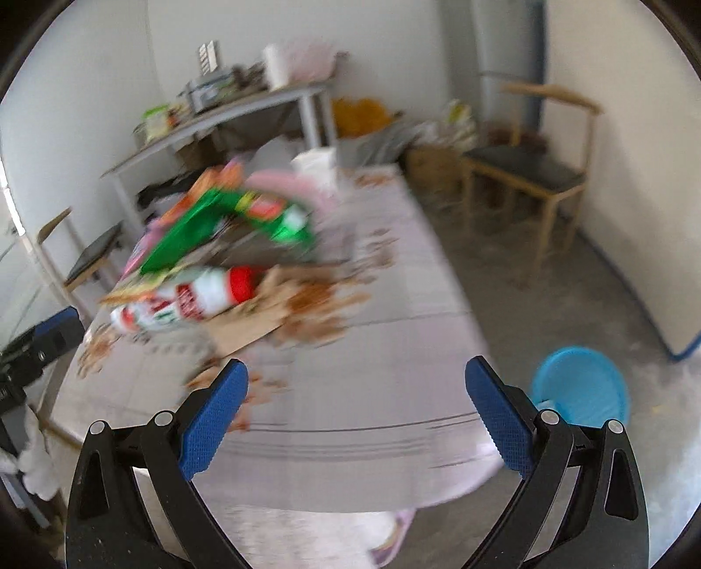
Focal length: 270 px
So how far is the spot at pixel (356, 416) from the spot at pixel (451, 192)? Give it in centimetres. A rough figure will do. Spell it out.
one hundred fifty-three centimetres

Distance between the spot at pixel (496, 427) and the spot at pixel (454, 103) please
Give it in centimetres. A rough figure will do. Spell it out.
two hundred one centimetres

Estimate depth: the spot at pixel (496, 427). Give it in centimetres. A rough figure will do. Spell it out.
seven centimetres

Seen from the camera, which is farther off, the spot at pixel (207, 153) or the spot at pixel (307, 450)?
the spot at pixel (207, 153)

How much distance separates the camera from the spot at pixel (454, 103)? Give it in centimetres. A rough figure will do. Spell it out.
one hundred forty-five centimetres

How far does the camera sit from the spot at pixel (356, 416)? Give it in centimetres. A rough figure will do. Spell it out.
eighteen centimetres

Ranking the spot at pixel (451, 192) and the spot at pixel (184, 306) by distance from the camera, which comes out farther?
the spot at pixel (451, 192)

